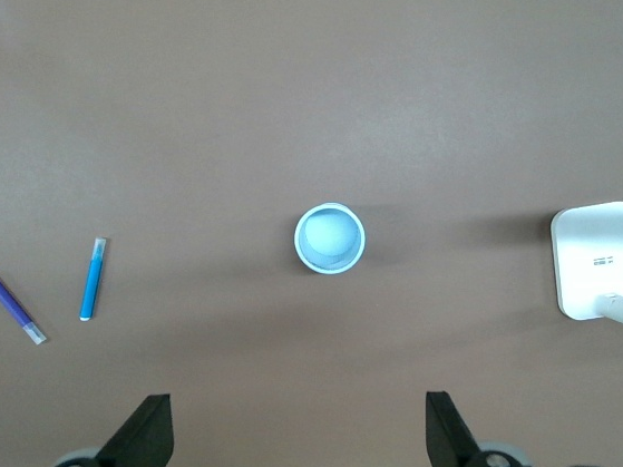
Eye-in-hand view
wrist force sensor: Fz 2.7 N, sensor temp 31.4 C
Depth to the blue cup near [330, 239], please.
approx. 0.639 m
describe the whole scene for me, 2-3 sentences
A light blue round container sits near the middle of a plain greyish-brown surface, with a blue pen or marker and a purple one over on the left. A white object with rounded corners is partly cut off at the right edge. Two dark gripper fingers poke in from the bottom.
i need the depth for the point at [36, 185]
approx. 0.667 m
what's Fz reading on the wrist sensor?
Fz is reading 2.7 N.
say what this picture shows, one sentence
A wrist or gripper camera view of a plain greyish-brown surface with a few objects spread out on it and two dark gripper fingers at the bottom edge.
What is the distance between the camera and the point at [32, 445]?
approx. 0.717 m
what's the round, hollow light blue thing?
A small cup or bowl
